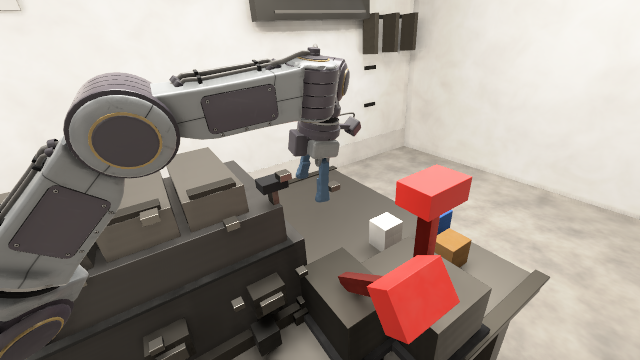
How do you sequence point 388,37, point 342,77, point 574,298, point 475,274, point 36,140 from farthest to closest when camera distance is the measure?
point 388,37 > point 36,140 > point 574,298 > point 475,274 > point 342,77

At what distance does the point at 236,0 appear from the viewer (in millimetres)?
2652

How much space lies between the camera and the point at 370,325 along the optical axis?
29.75 inches

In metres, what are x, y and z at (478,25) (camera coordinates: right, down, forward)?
(1.861, -1.814, 3.231)

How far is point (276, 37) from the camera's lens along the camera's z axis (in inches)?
117.06

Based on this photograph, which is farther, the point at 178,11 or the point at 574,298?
the point at 178,11

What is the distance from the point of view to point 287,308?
0.94 m

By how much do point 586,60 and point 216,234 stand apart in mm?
3535

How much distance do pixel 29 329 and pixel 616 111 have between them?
3793 mm

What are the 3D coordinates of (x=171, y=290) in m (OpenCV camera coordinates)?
(-0.384, 0.286, 0.712)

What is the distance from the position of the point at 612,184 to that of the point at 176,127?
380.5 cm

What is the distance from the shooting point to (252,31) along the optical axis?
2823 mm

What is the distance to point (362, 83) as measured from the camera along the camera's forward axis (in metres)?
3.81

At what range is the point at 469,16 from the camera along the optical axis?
3.28 meters

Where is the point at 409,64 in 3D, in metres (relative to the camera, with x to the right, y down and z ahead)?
(1.357, -1.751, 4.173)

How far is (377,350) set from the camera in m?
0.81

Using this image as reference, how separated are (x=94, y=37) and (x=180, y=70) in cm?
63.7

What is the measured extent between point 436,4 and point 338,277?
13.225 feet

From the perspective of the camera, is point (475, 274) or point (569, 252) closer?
point (475, 274)

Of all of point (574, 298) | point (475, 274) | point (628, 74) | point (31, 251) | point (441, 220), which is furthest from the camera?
point (628, 74)

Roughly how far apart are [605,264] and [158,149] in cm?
306.7

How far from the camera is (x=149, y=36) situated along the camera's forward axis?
2387 millimetres
